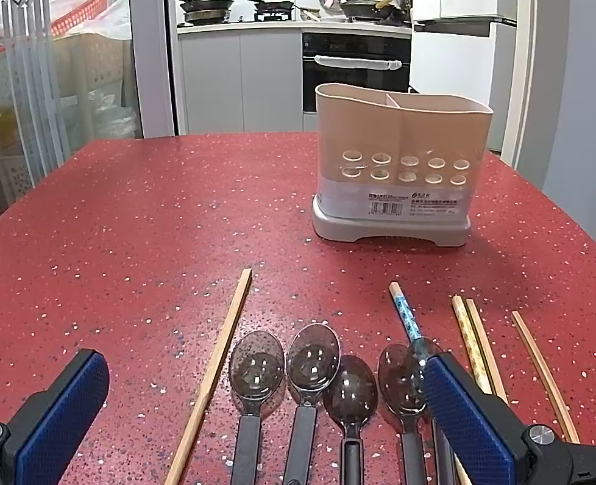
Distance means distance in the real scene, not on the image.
As the crow flies, the spot at <209, 232> to the spot at <340, 460> is 24.8 cm.
Seen from the camera, the spot at <312, 152> lies further off than the spot at <357, 315> by about 29.8 cm.
The camera sees the spot at <209, 232> at a depth of 35.6 cm.
The estimated depth of the spot at <391, 386> from the camera is 19.6 cm.
From the viewpoint of this photo, the spot at <340, 460> is 16.8 cm away.
The spot at <393, 36> is at a depth of 173.4 cm.
From the spot at <357, 315> to the spot at <312, 152> it is 35.2 cm.
